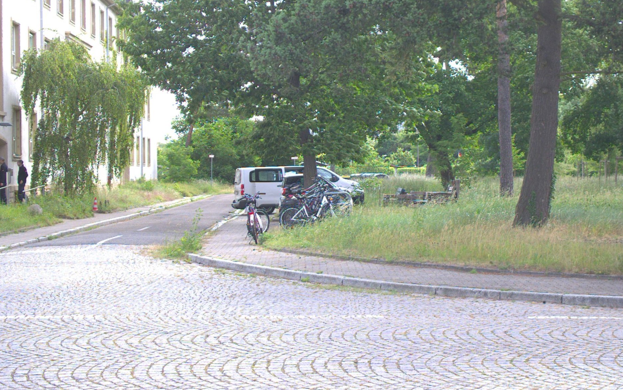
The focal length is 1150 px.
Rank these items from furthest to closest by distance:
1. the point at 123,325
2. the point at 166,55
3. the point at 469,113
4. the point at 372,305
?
the point at 469,113 > the point at 166,55 > the point at 372,305 > the point at 123,325

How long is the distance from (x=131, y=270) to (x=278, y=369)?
1029 centimetres

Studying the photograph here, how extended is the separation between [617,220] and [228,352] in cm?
1510

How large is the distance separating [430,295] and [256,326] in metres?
4.44

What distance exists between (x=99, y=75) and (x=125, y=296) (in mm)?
32801

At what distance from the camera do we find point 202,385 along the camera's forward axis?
8156mm

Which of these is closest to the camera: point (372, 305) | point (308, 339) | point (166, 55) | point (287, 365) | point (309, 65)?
point (287, 365)

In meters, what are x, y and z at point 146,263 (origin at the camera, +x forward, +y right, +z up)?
(20.33, -2.93, -1.20)

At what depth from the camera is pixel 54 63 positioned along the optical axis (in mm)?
44718

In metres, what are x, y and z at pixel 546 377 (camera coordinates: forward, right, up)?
(8.34, 1.71, -1.32)

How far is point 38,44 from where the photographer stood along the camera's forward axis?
4867cm

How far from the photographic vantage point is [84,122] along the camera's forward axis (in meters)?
46.0

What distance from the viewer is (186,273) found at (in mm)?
18011

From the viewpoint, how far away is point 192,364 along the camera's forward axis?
8.95 meters

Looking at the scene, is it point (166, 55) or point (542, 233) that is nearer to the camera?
point (542, 233)

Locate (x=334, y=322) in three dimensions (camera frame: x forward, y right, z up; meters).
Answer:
(11.47, 0.23, -1.27)

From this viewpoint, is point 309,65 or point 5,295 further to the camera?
point 309,65

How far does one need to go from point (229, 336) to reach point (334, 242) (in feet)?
34.3

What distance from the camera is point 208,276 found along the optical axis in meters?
17.4

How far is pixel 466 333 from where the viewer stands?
1070 cm

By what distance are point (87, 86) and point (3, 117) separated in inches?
154

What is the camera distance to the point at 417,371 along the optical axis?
28.2 feet

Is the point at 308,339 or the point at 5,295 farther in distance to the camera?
the point at 5,295
